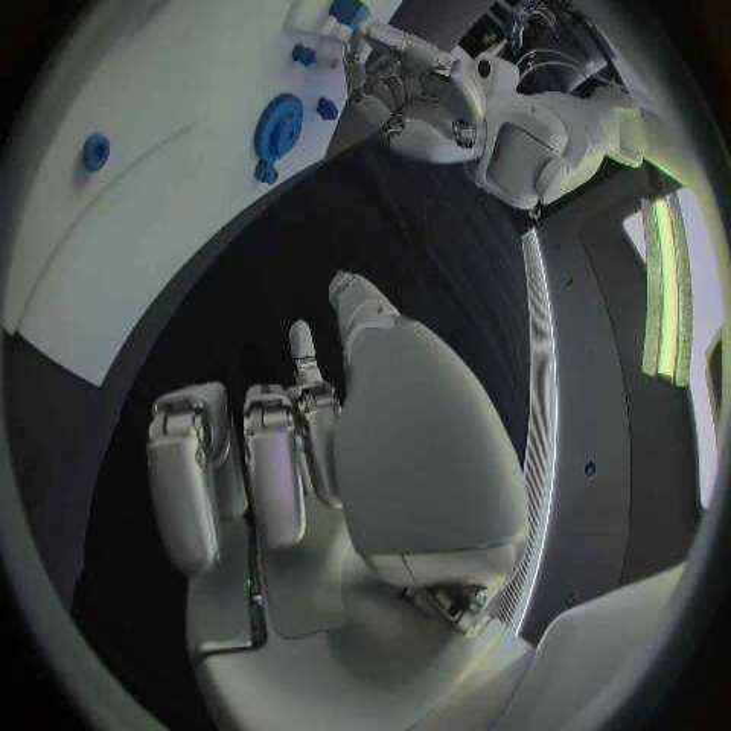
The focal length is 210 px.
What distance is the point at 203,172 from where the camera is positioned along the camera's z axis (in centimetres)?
10.5

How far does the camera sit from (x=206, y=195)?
125 millimetres
